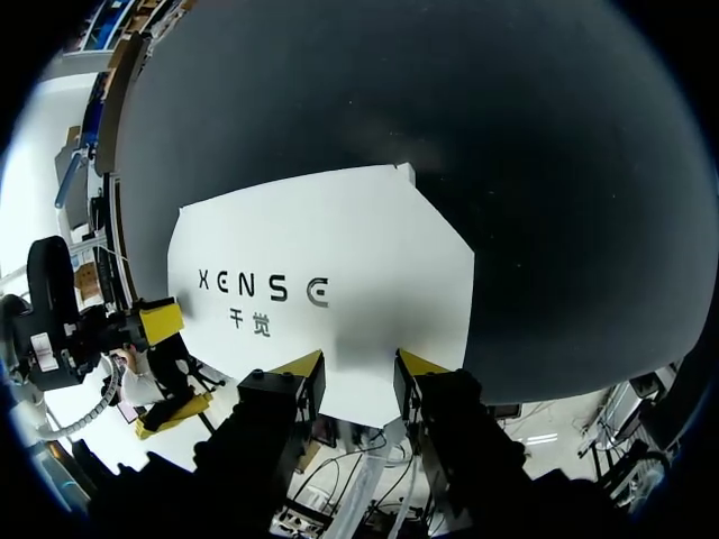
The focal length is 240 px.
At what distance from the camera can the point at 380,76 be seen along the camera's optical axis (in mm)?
123

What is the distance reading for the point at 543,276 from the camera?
12.1 centimetres

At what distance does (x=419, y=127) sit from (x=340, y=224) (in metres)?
0.082

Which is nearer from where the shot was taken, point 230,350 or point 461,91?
point 461,91

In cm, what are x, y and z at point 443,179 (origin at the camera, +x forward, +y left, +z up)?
(13.1, -4.9, 5.6)

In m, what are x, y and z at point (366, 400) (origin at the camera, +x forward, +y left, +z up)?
(0.129, -0.003, -0.079)

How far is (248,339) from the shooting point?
0.150 metres

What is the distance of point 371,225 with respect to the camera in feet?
0.377

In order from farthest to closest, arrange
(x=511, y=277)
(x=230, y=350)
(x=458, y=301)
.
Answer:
(x=230, y=350) > (x=511, y=277) > (x=458, y=301)

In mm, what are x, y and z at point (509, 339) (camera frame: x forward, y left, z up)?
(139, -104, -49)

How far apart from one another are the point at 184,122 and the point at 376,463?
44.42 inches

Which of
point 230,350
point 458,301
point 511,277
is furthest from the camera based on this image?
point 230,350

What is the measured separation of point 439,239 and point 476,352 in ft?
0.317

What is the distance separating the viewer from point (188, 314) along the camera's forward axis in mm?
174

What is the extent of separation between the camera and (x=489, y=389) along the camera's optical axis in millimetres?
152

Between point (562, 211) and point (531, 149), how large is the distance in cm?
4.3

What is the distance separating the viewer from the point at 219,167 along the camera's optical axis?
0.192 metres

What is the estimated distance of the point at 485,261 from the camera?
134 mm

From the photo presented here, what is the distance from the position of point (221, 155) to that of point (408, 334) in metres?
0.233

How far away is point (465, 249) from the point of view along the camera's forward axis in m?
0.103

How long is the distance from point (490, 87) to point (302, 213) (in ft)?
0.480

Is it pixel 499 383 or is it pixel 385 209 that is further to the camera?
pixel 499 383

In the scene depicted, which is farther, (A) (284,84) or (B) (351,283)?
(A) (284,84)
